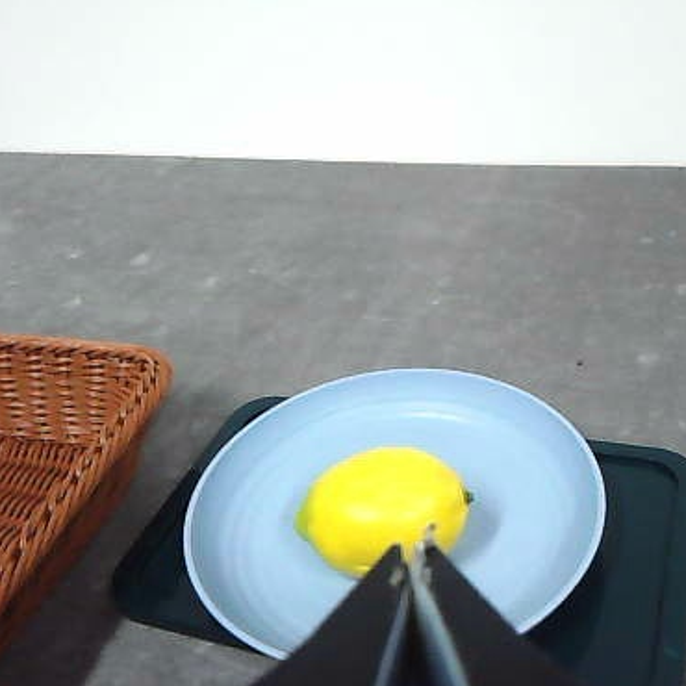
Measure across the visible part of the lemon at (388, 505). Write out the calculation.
Real size ≈ 7.6 cm
Endpoints: (299, 532), (462, 484)
Apparent size = √((462 - 299)² + (532 - 484)²) = 170 px
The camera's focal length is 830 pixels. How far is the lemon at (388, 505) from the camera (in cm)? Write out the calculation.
Depth = focal length × real size / apparent size = 830 × 7.6 / 170 = 37.1 cm
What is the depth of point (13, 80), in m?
0.856
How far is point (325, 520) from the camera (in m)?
0.361
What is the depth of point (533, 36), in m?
0.687
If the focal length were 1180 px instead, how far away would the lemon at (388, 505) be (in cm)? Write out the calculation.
Depth = focal length × real size / apparent size = 1180 × 7.6 / 170 = 52.8 cm
